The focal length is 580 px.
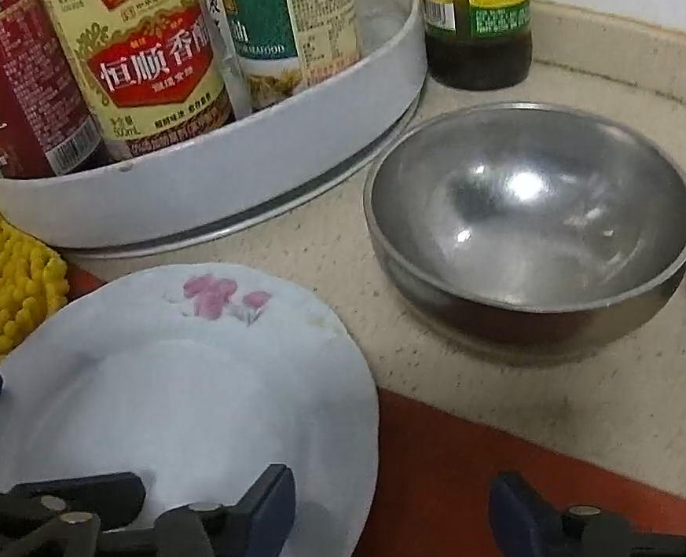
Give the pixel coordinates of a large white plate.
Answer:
(179, 412)

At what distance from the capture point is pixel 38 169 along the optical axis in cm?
27.2

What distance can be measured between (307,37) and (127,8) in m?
0.080

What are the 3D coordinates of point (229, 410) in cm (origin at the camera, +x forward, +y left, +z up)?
(19.7, 4.0, -4.5)

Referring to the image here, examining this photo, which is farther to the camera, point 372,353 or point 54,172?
point 54,172

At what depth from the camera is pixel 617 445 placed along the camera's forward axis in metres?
0.172

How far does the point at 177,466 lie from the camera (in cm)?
18.5

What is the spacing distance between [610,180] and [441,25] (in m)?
0.169

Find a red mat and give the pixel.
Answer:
(546, 482)

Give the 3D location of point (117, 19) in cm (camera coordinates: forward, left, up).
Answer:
(20.2, 8.9, 10.3)

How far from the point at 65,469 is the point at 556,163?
222 millimetres

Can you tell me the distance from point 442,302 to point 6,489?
17.4 cm

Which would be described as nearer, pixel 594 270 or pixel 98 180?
pixel 594 270

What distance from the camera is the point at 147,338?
0.745 ft

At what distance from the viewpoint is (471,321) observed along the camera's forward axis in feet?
0.554

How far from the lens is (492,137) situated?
0.752 feet

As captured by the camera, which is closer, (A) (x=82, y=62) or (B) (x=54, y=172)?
(A) (x=82, y=62)

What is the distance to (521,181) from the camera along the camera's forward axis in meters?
0.225

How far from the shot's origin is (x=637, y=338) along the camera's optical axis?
0.200 metres
